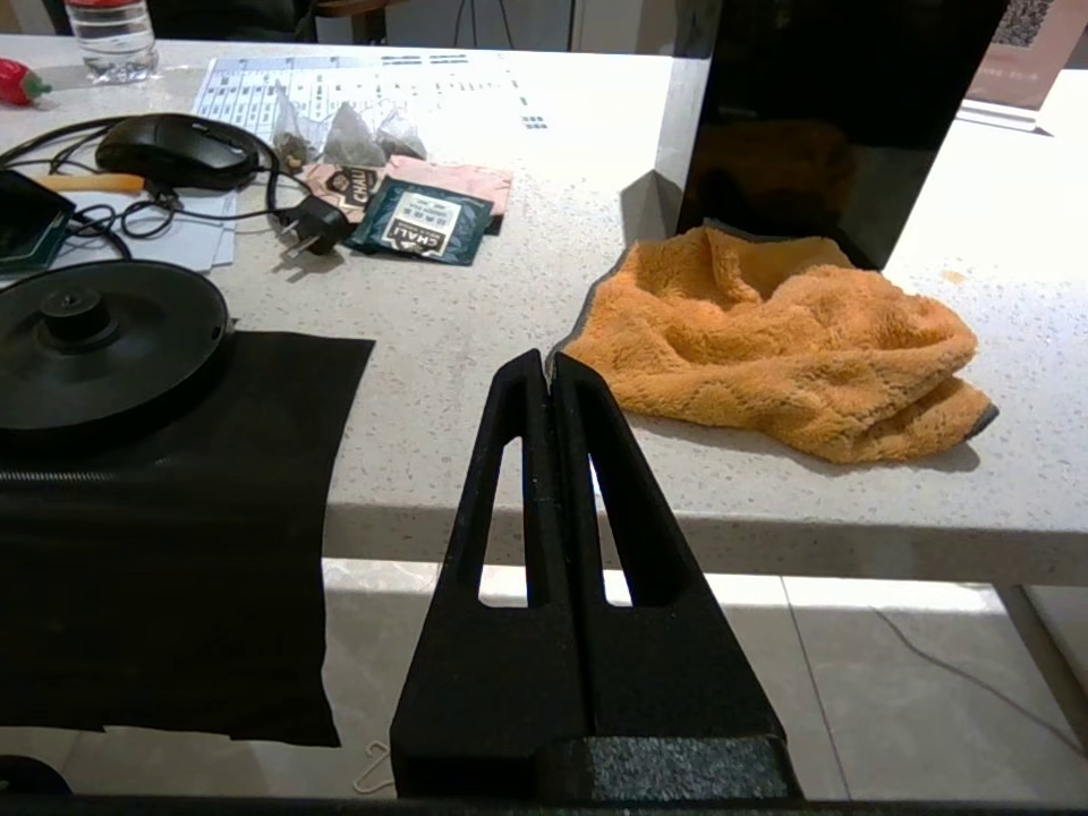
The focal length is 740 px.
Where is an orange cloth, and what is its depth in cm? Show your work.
Position in the image: (776, 329)
Edge pixels: (593, 292), (979, 388)
Size in the image = √((979 - 593)² + (388 - 292)²) = 398 px
Actual size ≈ 18.7 cm
Distance = focal length × actual size / size in the image = 740 × 18.7 / 398 = 34.8 cm
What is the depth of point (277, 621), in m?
0.325
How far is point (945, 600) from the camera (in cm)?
127.8
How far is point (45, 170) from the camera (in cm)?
52.7
